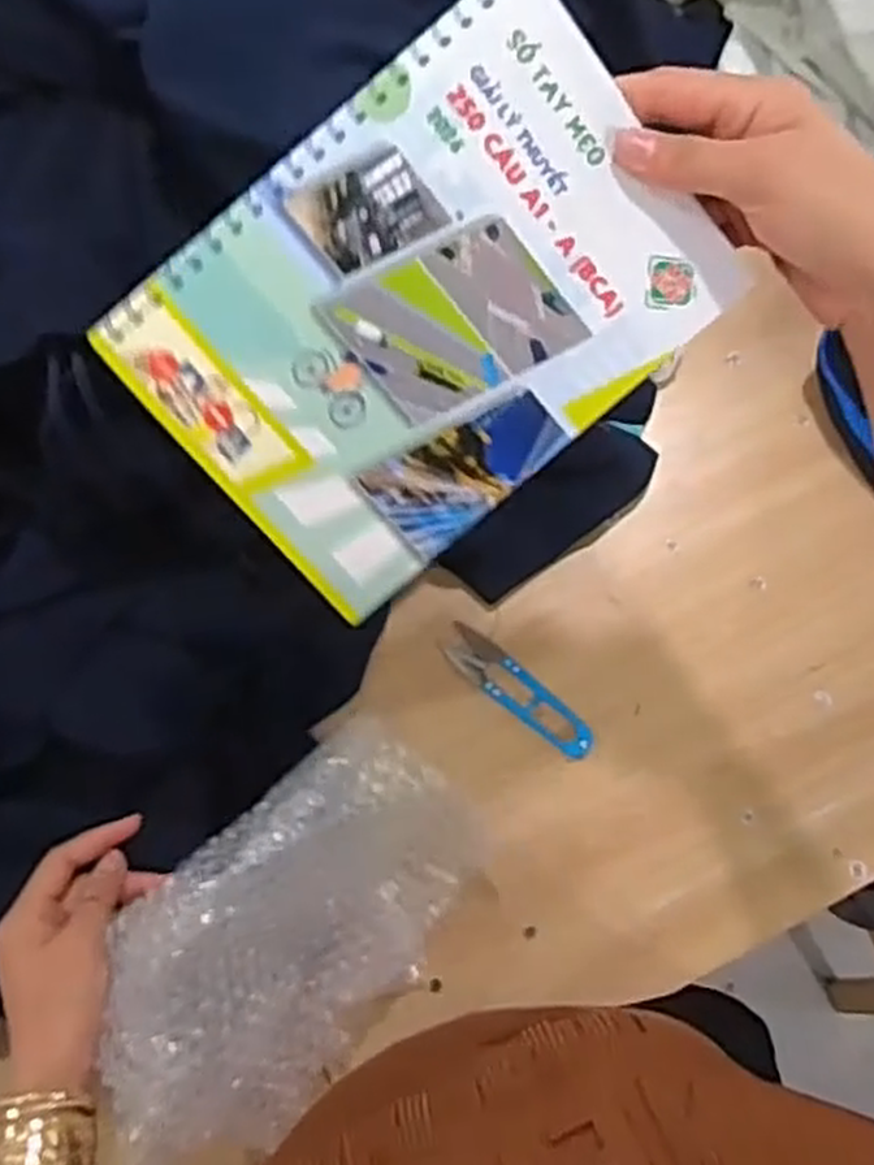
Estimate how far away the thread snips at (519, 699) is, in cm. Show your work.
Edge pixels: (454, 639), (592, 752)
True size ≈ 11.7 cm
Apparent size = √((592 − 454)² + (752 − 639)²) = 178 px
Focal length ≈ 1000 px
Depth = focal length × true size ÷ apparent size = 1000 × 11.7 ÷ 178 = 65.7 cm
